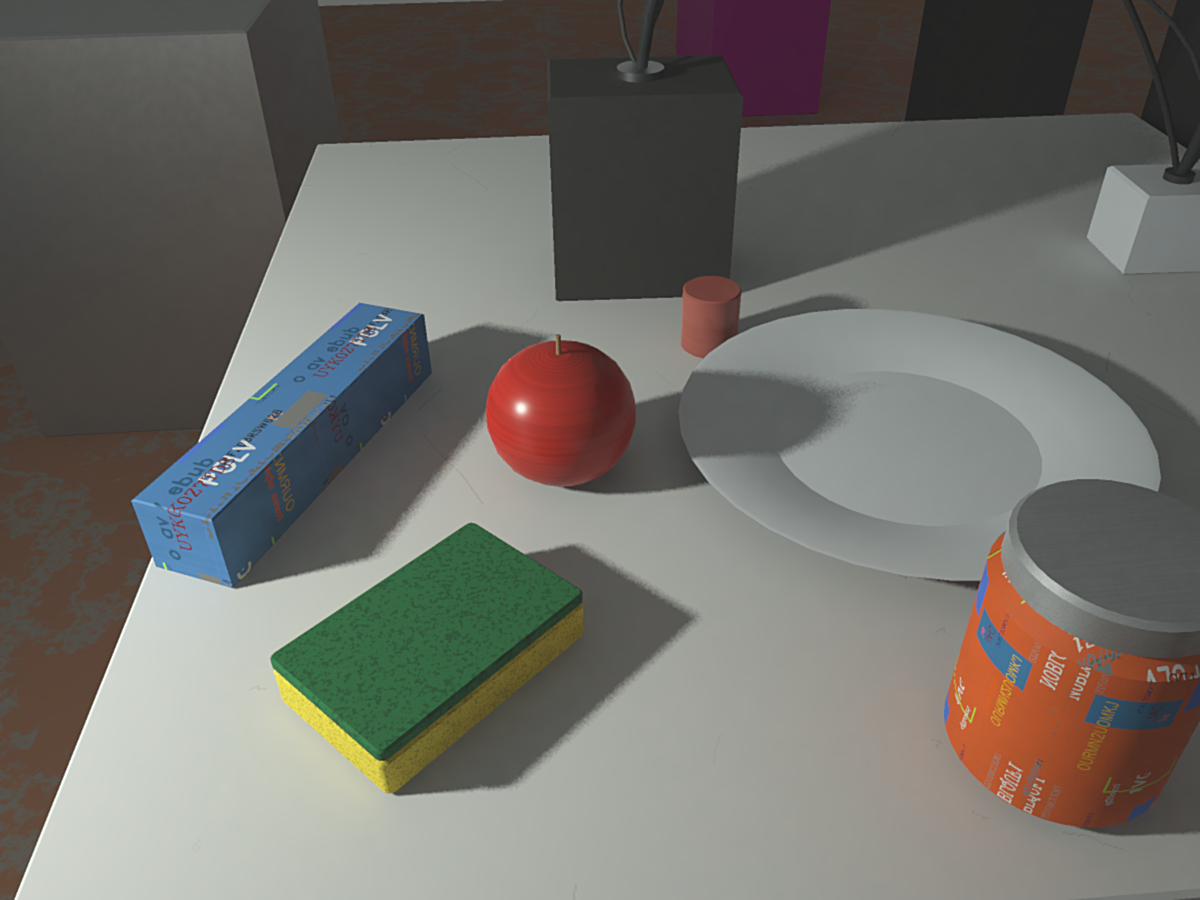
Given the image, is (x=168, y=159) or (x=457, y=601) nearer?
(x=457, y=601)

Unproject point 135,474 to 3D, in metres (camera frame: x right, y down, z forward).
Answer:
(-0.808, 0.043, 1.754)

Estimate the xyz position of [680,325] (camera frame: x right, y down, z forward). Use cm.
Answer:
(5.1, -7.9, 64.0)

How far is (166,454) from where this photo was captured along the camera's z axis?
70.87 inches

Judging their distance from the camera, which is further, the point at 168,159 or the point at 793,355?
the point at 168,159

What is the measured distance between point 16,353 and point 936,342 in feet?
5.455

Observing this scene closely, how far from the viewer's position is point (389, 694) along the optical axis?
0.371 meters

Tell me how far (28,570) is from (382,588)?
1.401 metres

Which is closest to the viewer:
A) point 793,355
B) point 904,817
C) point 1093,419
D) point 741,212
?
point 904,817

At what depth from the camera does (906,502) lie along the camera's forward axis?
1.610 feet

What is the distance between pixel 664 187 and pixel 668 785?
0.380 meters

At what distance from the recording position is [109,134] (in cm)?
153.2

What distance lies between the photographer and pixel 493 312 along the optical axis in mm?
656

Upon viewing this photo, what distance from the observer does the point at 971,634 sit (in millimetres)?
354

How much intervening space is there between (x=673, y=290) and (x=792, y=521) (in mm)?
246

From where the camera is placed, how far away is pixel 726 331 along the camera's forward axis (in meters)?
0.597

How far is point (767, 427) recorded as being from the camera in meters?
0.540
